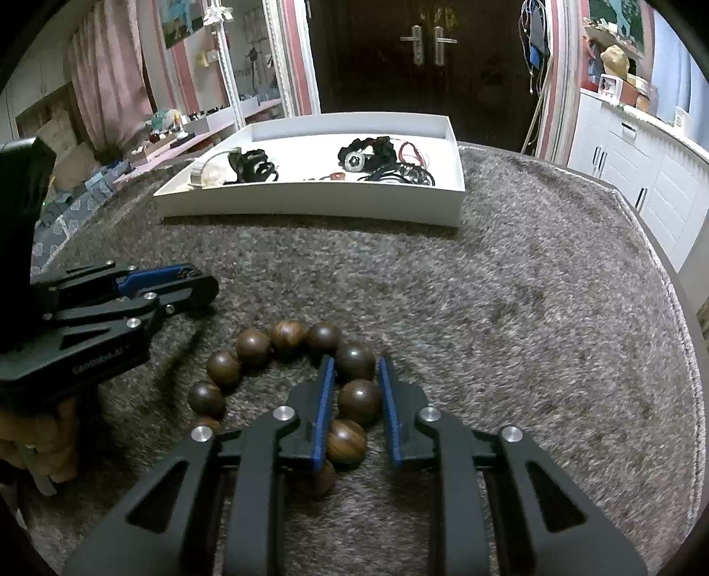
**Give a pixel on a smooth white tray, and its distance along the optical axis in inches. If it isn't there, say "null".**
(310, 206), 8.4 inches

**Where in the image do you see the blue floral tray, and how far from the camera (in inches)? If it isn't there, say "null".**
null

